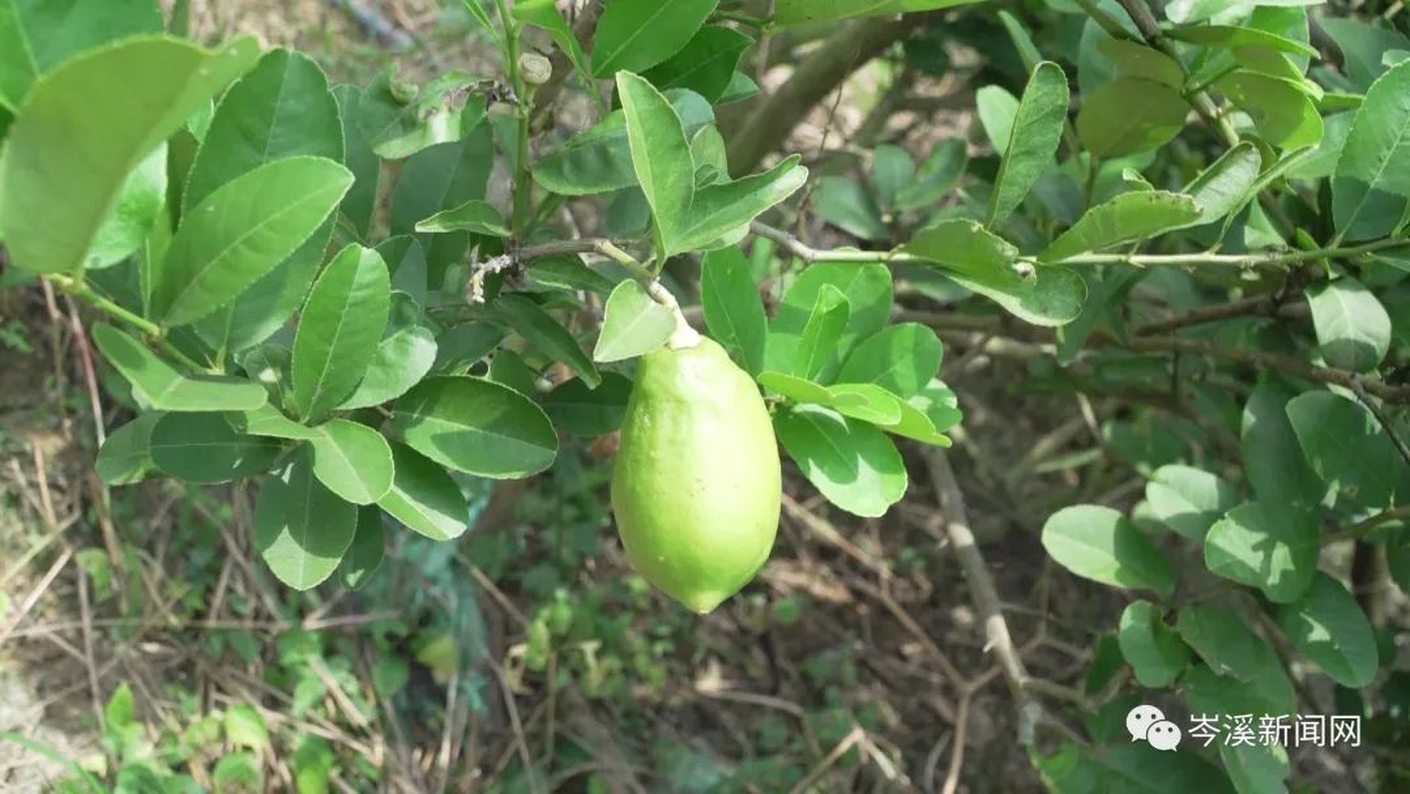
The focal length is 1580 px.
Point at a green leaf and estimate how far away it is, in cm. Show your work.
Pixel: (253, 142)
Edge pixels: (248, 346), (282, 50)
Size in the image = sqrt((282 - 248)^2 + (346 - 50)^2) = 298 px
True size ≈ 8.7 cm
Distance from the camera = focal length * true size / size in the image = 1580 * 8.7 / 298 = 46.1 cm
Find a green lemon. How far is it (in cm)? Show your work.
Pixel: (697, 477)
Edge pixels: (691, 348), (703, 613)
Size in the image = sqrt((703 - 691)^2 + (613 - 348)^2) = 265 px
True size ≈ 8.4 cm
Distance from the camera = focal length * true size / size in the image = 1580 * 8.4 / 265 = 50.1 cm
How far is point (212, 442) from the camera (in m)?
0.521
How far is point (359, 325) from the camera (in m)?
0.480
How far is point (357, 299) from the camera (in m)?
0.477
